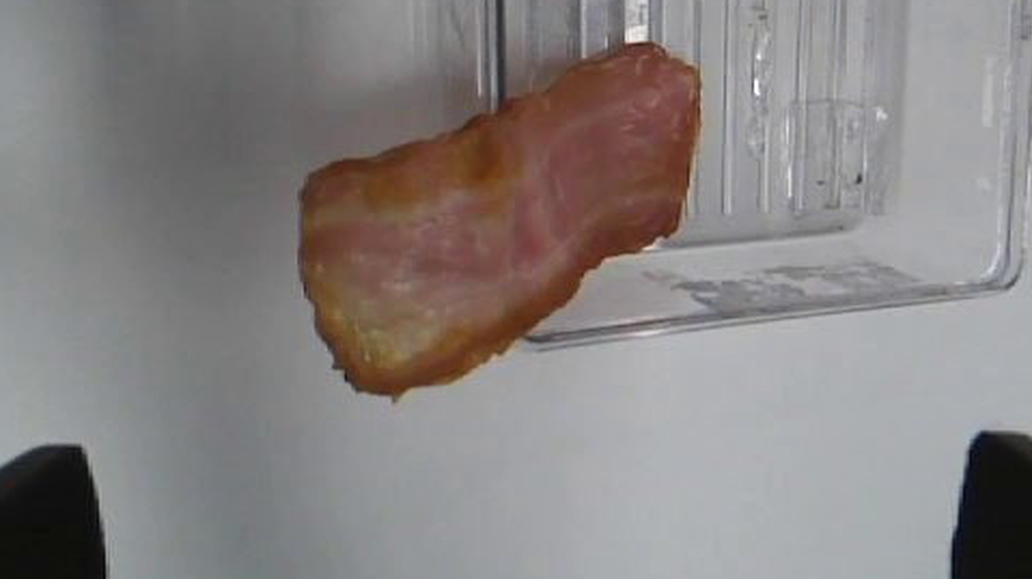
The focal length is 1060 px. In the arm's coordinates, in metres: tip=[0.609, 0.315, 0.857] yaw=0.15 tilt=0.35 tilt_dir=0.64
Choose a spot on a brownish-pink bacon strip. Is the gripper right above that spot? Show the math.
Brownish-pink bacon strip: at (498, 216)
Where the gripper would land: (405, 347)
Gap right in the image ≈ 0.019 m
Gap up in the image ≈ 0.019 m
Image right, in the arm's axes = (cos(yaw), sin(yaw)) = (cos(0.15), sin(0.15)) = (0.989, 0.149)
Image up, in the arm's axes = (-sin(yaw), cos(yaw)) = (-0.149, 0.989)
Move = gap right * image right + gap up * image up = 0.019 * (0.989, 0.149) + 0.019 * (-0.149, 0.989) = (0.016, 0.022) m
Goal = tip + move = (0.609, 0.315) + (0.016, 0.022) = (0.625, 0.337) m
Distance to move = sqrt(0.016^2 + 0.022^2) = 0.027 m
Lined up (within 0.02 m)? 0.027 >= 0.02, so no
